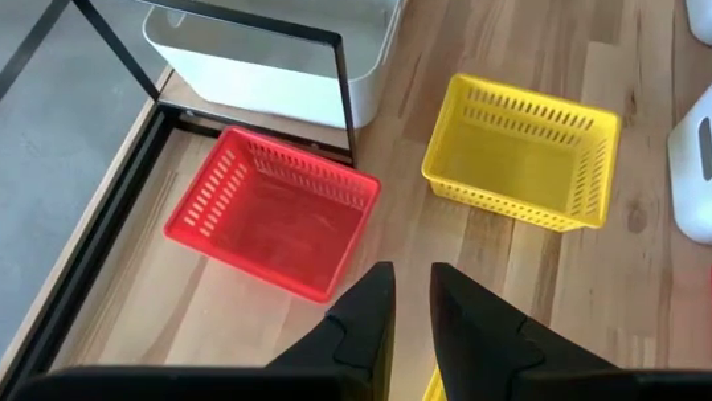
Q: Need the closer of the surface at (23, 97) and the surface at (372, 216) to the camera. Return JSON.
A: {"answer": "surface at (372, 216)"}
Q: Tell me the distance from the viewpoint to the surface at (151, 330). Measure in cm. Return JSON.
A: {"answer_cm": 38.6}
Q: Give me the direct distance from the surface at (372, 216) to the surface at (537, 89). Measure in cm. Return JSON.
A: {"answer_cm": 22.6}
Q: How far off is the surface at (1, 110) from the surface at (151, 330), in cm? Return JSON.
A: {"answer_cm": 165.7}
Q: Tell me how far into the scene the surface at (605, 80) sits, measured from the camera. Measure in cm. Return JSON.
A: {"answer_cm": 44.5}
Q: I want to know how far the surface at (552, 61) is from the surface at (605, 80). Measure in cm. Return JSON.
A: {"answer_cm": 5.9}
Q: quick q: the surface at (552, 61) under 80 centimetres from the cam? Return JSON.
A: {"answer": true}
